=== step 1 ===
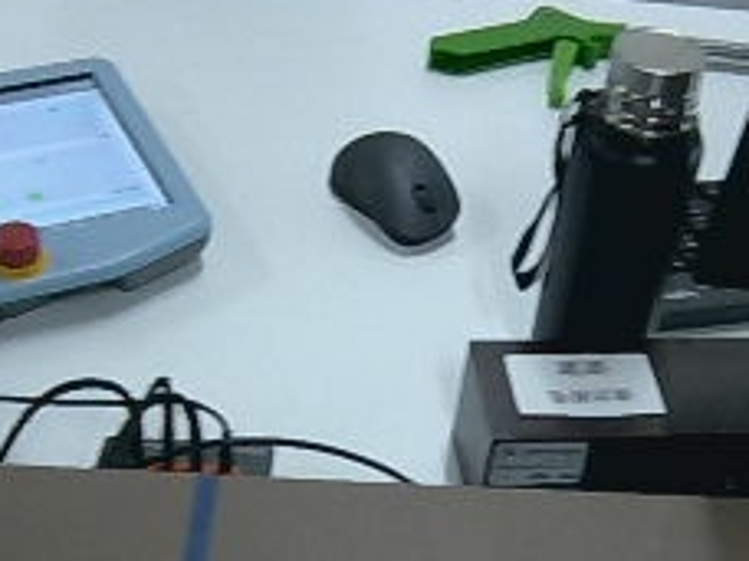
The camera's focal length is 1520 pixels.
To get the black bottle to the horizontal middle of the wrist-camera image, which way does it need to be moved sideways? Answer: left
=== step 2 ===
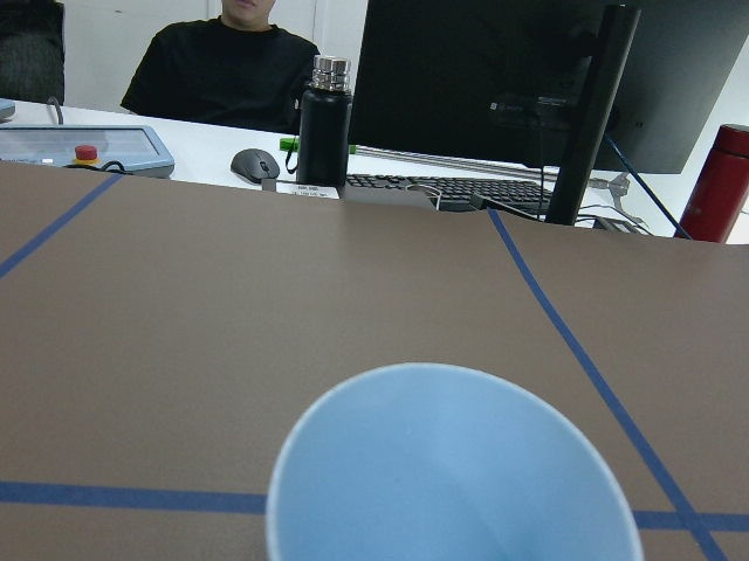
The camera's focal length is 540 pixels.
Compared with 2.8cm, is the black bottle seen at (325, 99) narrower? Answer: no
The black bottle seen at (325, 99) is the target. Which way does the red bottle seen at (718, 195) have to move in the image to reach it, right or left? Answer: left
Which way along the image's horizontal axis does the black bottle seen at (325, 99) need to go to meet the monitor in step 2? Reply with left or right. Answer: right
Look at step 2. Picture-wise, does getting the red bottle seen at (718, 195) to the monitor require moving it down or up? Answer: up
